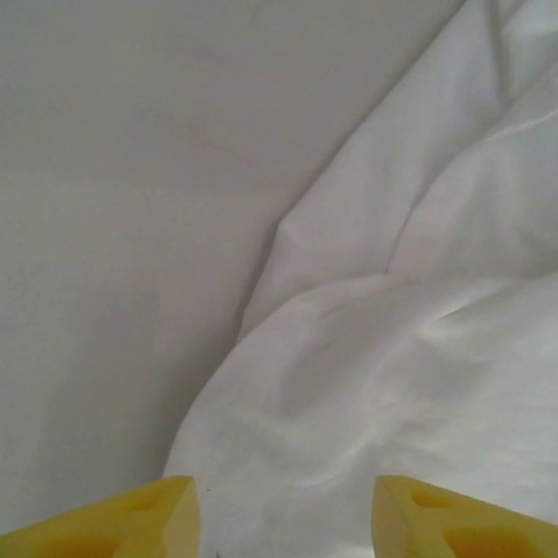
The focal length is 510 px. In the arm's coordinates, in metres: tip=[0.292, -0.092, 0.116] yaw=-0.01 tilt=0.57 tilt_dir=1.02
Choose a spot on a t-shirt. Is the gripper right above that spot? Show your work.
T-shirt: pixel (485, 364)
Where the gripper would land: (200, 415)
Offset right in the image ≈ 0.105 m
Offset up in the image ≈ 0.017 m
Image right, in the arm's axes = (cos(yaw), sin(yaw)) = (cos(-0.01), sin(-0.01)) = (1.000, -0.010)
Image up, in the arm's axes = (-sin(yaw), cos(yaw)) = (0.010, 1.000)
Move = offset right * image right + offset up * image up = 0.105 * (1.000, -0.010) + 0.017 * (0.010, 1.000) = (0.105, 0.016) m
Goal = tip + move = (0.292, -0.092) + (0.105, 0.016) = (0.397, -0.076) m
Distance to move = sqrt(0.105^2 + 0.016^2) = 0.106 m
Lined up (within 0.02 m)? 0.106 >= 0.02, so no
